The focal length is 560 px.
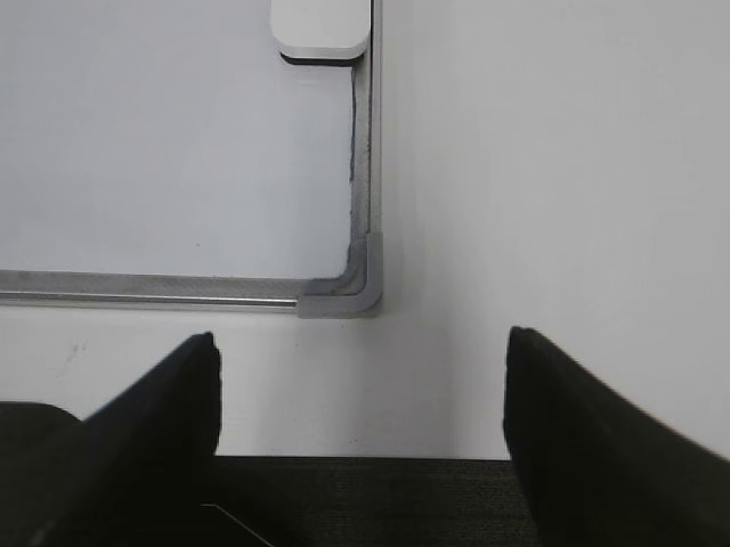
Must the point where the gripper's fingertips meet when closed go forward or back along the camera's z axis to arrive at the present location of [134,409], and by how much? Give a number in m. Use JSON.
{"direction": "back", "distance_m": 0.035}

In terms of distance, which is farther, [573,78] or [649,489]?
[573,78]

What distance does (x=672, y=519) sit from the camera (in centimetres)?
6.4

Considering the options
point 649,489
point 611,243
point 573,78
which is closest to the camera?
point 649,489

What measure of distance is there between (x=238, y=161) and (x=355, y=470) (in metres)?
0.187

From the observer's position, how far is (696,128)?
368mm

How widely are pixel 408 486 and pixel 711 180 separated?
0.867ft

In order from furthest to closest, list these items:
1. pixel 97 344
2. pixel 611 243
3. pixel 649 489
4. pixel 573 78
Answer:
pixel 573 78 → pixel 611 243 → pixel 97 344 → pixel 649 489

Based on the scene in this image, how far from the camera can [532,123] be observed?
14.29 inches

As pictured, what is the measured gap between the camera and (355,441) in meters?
0.292

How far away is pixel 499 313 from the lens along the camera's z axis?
1.049 feet

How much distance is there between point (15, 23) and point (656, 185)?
419mm

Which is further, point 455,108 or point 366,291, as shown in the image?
point 455,108

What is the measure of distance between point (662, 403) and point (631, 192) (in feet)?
0.418

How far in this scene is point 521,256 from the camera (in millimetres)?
332

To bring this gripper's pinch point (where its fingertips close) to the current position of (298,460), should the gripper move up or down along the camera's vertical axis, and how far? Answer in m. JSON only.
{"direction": "down", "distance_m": 0.081}

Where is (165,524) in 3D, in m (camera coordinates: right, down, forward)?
(-0.032, 0.043, 0.089)

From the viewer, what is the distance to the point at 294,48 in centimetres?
34.6

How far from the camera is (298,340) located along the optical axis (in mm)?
309

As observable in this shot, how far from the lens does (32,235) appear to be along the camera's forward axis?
315mm

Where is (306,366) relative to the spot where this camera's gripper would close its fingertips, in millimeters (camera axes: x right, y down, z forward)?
(-32, 36, 183)

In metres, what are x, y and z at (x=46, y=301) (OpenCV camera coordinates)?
(-0.174, 0.026, 0.305)

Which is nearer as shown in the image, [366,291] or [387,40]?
[366,291]

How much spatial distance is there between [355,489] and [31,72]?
1.029 ft

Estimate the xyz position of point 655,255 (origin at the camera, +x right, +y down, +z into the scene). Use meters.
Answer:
(0.171, 0.002, 0.336)

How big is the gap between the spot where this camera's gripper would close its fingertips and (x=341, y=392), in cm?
18.7

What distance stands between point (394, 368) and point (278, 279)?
0.263 feet
